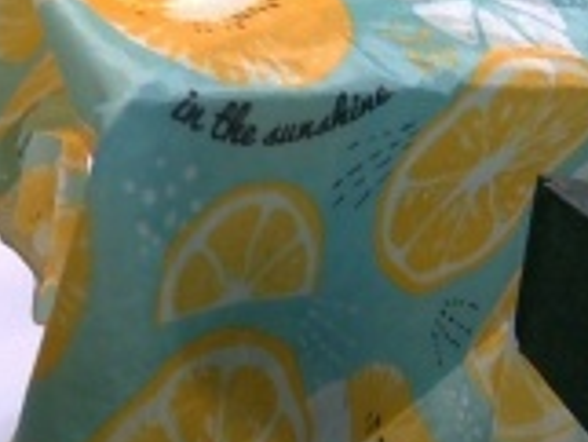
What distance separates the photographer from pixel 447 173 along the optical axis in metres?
0.140

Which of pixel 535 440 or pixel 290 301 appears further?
pixel 535 440

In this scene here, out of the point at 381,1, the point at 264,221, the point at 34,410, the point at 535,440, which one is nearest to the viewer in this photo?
the point at 34,410

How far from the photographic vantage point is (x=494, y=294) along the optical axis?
6.21 inches

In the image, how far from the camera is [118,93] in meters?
0.100

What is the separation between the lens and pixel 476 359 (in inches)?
6.44

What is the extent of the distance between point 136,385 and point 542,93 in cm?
8.6

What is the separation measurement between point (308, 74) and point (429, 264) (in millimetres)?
47

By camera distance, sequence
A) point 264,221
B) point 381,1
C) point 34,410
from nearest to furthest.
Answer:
1. point 34,410
2. point 264,221
3. point 381,1

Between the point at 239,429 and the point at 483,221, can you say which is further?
the point at 483,221

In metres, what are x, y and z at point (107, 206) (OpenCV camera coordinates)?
(-0.024, -0.002, 0.101)

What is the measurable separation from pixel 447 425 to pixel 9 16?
0.110 meters

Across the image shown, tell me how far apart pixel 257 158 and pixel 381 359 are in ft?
0.168

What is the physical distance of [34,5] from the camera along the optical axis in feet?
0.378

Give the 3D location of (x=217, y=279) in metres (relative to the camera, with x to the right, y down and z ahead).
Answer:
(-0.011, 0.008, 0.114)

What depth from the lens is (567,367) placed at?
10.0cm

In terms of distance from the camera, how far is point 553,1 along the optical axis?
0.163 metres

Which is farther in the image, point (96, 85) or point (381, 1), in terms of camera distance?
point (381, 1)

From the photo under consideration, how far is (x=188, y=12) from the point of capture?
0.384ft

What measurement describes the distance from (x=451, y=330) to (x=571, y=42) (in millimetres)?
58

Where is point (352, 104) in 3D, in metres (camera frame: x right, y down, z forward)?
(0.008, -0.017, 0.120)

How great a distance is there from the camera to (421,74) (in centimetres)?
12.9

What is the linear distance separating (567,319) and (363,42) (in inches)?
2.08
